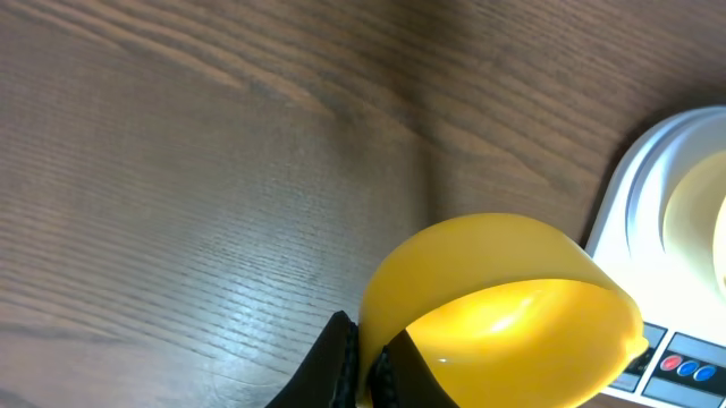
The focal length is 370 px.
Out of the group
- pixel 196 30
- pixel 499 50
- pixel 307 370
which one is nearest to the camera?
pixel 307 370

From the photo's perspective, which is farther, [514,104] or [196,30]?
[514,104]

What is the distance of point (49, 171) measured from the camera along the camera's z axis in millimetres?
228

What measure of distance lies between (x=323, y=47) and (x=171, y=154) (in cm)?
12.0

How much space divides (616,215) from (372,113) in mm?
180

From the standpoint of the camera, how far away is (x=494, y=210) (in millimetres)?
261

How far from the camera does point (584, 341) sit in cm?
10.2

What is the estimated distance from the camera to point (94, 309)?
0.783ft

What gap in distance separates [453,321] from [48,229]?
258 millimetres

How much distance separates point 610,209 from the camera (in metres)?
0.250

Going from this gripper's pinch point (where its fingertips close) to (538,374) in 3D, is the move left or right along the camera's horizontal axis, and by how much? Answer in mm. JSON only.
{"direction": "right", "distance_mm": 52}

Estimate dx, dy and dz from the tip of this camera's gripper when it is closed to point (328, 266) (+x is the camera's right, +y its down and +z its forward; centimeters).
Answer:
(-2.5, 0.9, 15.7)

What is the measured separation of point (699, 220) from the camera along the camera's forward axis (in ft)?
0.658

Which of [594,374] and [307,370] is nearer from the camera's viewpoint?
[307,370]

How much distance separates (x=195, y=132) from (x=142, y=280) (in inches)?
4.08

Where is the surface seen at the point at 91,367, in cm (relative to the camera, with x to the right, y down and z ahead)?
(-18.2, 10.8, 24.2)

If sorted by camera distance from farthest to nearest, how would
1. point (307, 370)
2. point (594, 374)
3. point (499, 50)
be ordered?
point (499, 50) > point (594, 374) > point (307, 370)

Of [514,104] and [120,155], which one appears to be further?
[514,104]

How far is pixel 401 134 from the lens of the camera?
0.819 ft

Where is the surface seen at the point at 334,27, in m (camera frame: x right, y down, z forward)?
(-0.021, -0.115, 0.239)

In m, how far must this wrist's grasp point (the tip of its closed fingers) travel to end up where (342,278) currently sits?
0.160

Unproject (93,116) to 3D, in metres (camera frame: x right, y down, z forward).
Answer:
(-0.171, -0.055, 0.228)

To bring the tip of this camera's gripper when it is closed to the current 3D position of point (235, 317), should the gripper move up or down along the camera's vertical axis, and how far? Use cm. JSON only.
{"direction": "down", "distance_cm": 4.3}

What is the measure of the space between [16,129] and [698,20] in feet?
1.528

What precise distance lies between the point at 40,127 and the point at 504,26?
1.005ft

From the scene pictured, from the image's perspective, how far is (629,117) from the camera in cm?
26.6

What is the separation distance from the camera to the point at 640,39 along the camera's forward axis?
0.262 metres
